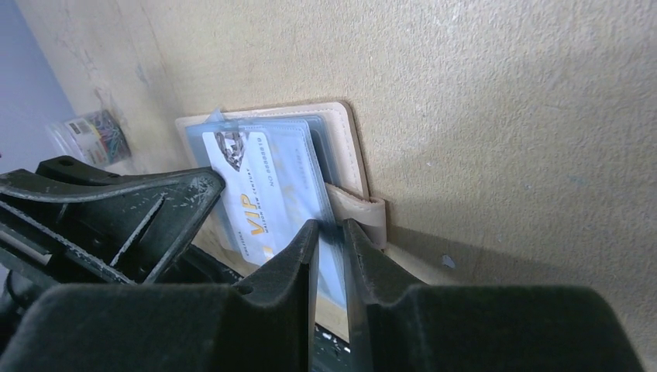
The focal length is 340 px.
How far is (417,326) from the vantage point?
34 millimetres

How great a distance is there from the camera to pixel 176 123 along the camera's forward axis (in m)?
0.242

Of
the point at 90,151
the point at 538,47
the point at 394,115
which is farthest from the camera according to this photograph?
the point at 90,151

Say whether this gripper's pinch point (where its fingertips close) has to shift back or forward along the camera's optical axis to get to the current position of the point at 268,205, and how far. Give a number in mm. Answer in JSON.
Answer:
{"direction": "forward", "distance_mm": 25}

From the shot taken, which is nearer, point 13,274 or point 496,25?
point 496,25

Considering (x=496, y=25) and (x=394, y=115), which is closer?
(x=496, y=25)

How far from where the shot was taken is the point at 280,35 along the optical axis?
133 millimetres

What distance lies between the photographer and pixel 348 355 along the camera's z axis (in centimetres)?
22.0

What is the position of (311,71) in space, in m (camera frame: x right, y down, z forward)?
(-0.009, -0.047, 0.131)

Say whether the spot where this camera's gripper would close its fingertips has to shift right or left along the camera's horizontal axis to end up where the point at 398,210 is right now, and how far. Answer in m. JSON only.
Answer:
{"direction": "right", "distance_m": 0.027}

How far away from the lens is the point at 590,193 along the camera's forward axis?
0.084 meters

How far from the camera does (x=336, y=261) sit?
0.154 meters

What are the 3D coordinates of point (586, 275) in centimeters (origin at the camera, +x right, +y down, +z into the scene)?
(7.1, 2.4, 9.4)

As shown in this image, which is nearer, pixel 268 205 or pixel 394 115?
pixel 394 115

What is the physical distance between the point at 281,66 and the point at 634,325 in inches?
5.75

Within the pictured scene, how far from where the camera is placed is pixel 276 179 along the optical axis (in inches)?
6.26

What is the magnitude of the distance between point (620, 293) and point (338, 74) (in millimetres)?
108

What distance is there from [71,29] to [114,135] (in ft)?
0.337

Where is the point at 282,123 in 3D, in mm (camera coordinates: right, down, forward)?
(-22, -28, 141)

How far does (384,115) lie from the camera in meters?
0.117

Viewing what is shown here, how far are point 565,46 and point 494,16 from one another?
1.8 cm

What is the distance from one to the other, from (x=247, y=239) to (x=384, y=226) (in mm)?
109

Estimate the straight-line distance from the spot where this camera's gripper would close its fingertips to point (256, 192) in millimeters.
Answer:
50

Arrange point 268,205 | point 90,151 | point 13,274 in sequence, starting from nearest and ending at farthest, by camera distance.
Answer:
1. point 268,205
2. point 13,274
3. point 90,151

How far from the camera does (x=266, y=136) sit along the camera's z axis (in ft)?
0.491

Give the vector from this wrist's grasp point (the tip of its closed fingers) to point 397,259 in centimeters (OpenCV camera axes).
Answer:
(2.9, 1.4, -0.4)
